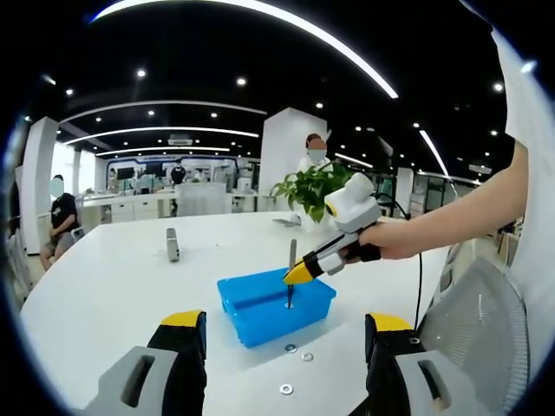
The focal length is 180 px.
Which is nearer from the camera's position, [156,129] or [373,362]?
[373,362]

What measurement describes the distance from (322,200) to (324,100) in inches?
117.03

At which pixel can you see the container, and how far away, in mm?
(276,307), 312 mm

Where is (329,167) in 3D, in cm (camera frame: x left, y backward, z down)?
(-18.9, -80.1, -26.5)

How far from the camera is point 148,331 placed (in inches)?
7.46

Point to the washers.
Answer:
[286,388]

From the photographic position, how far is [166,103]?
2.45 m

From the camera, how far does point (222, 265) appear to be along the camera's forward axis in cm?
46.2

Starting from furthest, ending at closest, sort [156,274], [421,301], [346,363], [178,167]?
[178,167] → [156,274] → [421,301] → [346,363]

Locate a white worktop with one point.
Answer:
(114, 295)

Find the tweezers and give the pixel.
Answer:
(292, 255)

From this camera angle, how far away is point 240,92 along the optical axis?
259.5 cm

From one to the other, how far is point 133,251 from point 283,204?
2.37 meters

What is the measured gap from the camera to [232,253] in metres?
0.55

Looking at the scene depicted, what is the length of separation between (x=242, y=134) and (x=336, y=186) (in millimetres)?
4813

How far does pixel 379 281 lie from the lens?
16.61 inches

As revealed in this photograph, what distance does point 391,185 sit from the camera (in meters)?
1.67

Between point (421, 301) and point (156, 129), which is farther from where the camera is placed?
point (156, 129)

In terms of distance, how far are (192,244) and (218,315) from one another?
0.39 meters

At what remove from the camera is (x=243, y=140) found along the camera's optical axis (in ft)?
15.59

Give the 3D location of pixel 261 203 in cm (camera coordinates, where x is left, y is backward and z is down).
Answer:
(51.8, -352.9, -43.1)
